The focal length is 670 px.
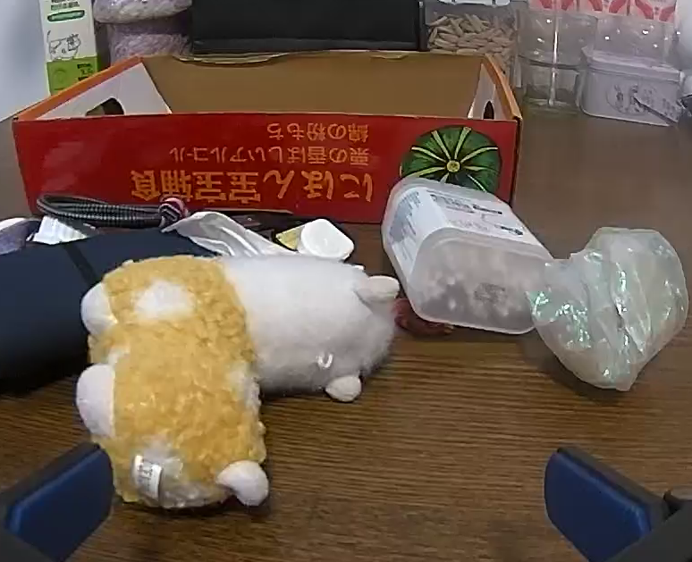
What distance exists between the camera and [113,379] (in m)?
0.19

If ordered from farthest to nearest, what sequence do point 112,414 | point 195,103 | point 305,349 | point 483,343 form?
point 195,103
point 483,343
point 305,349
point 112,414

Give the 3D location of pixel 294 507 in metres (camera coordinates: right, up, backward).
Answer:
(-0.017, -0.076, -0.214)

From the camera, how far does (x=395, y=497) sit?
0.715ft

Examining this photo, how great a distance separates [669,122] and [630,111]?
0.154ft

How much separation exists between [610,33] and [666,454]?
614 mm

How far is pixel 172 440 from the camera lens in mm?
186

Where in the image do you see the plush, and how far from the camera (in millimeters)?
(185, 352), 206 millimeters

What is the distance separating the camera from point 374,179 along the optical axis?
0.39m

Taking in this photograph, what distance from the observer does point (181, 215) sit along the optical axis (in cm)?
34.1

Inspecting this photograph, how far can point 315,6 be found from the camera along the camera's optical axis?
69.6cm

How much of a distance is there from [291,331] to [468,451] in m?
0.08

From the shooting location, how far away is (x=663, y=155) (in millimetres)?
563

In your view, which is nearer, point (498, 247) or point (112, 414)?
point (112, 414)

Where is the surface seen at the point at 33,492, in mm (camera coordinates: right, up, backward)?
(-50, -34, -94)

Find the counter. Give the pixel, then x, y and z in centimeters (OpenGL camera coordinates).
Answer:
(510,451), at (6.1, -6.3, -23.6)

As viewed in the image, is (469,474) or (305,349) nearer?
(469,474)

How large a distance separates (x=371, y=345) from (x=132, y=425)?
0.345ft

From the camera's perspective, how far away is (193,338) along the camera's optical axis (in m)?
0.21
